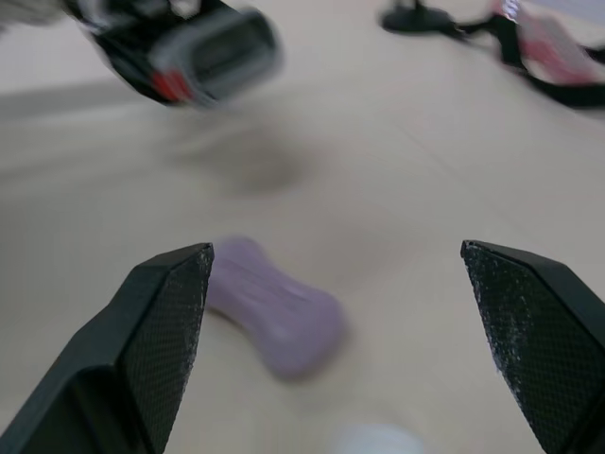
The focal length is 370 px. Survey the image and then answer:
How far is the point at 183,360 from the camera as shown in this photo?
7.9 centimetres

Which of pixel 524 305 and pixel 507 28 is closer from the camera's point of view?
pixel 524 305

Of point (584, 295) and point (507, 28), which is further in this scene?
point (507, 28)

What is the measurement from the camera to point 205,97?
207mm

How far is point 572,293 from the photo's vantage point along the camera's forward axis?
0.066 metres

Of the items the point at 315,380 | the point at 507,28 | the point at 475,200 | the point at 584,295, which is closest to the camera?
the point at 584,295

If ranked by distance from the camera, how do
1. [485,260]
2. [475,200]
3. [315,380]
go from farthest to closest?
[475,200] → [315,380] → [485,260]

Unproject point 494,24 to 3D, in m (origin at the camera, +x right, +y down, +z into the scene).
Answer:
(0.195, -0.209, 0.374)

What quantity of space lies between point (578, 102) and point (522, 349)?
37.3 cm

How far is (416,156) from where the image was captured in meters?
0.299

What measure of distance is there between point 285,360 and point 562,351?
116 mm

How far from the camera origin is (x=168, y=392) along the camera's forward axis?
71 mm

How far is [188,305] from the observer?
0.270ft

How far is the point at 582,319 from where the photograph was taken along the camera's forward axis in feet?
0.198

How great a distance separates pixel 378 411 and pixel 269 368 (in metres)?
0.048

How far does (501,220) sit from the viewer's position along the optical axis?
0.231 metres

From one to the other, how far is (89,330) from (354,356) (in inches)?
4.83

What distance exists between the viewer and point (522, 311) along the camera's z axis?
0.075 m

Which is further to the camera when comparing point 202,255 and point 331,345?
point 331,345

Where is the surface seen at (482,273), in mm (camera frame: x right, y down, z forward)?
(45, 11, 92)

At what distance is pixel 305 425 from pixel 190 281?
87mm

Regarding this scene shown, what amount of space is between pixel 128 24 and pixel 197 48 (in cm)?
7.4

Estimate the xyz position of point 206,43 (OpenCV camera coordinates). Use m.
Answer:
(-0.053, -0.100, 0.199)
